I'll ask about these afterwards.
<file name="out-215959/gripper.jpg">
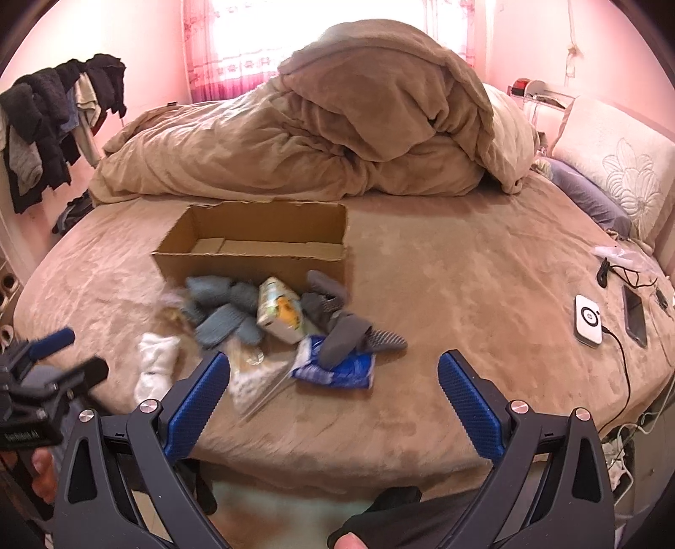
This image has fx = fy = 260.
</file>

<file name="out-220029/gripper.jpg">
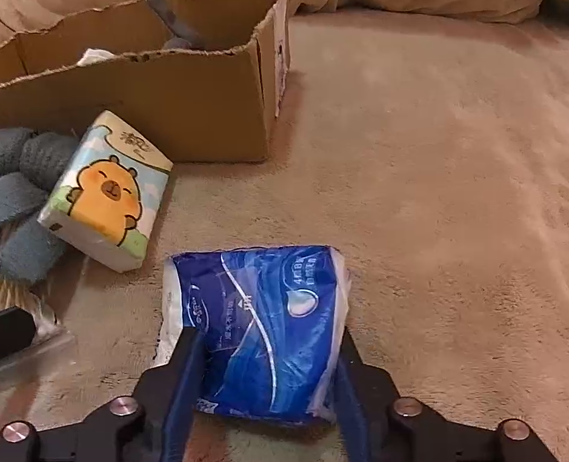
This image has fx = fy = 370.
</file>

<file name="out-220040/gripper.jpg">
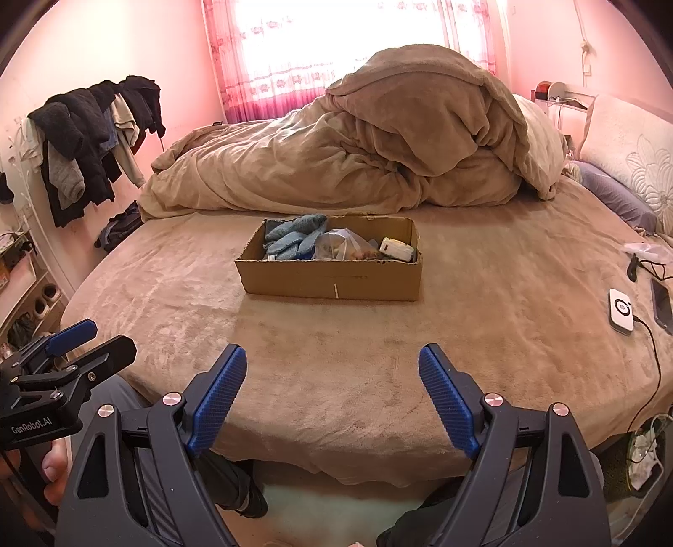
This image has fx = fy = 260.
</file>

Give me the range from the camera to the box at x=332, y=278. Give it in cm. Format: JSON {"estimate_cm": 33.3}
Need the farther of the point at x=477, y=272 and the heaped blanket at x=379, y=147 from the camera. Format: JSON {"estimate": "heaped blanket at x=379, y=147"}
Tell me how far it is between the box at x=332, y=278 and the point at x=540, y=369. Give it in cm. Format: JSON {"estimate_cm": 29.5}
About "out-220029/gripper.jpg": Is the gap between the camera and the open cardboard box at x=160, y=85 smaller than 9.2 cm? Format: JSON {"estimate": false}
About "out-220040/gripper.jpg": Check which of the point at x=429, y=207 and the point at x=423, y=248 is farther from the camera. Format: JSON {"estimate": "point at x=429, y=207"}
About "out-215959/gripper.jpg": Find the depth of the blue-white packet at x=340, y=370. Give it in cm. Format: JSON {"estimate_cm": 21.7}
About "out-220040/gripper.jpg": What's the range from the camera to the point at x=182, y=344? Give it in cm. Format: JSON {"estimate_cm": 32.9}
